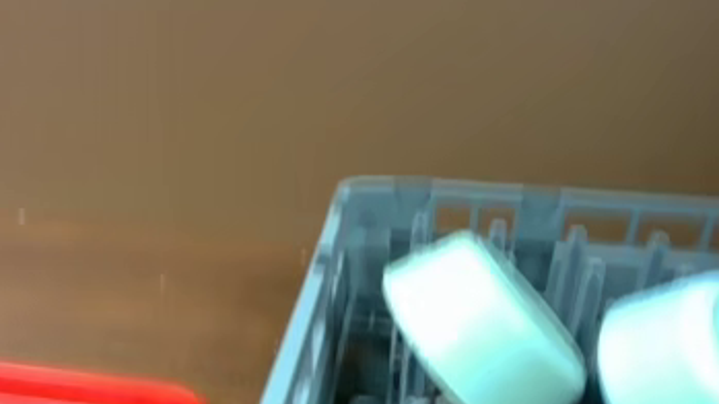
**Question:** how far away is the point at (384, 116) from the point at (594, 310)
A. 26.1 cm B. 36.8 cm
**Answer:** A.

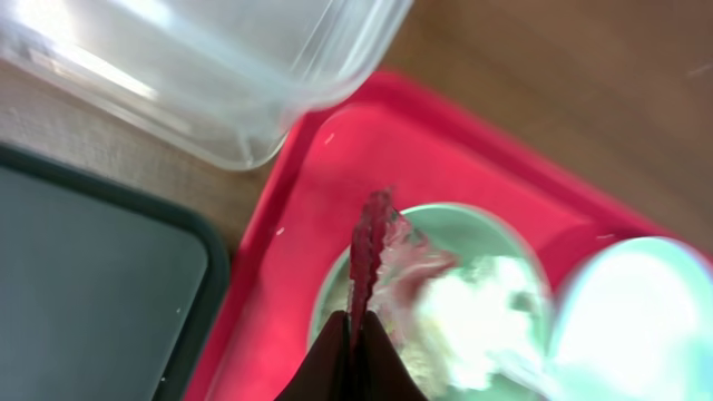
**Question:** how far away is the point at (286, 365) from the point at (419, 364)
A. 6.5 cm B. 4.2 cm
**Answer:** A.

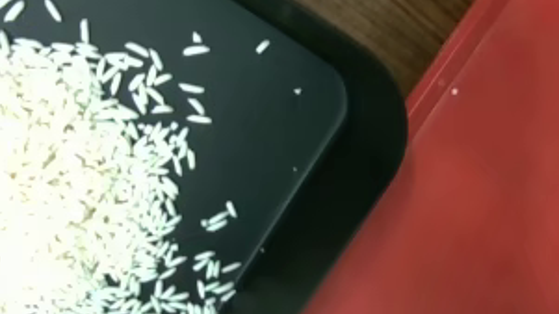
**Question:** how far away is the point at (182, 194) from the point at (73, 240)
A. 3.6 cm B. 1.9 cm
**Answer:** A.

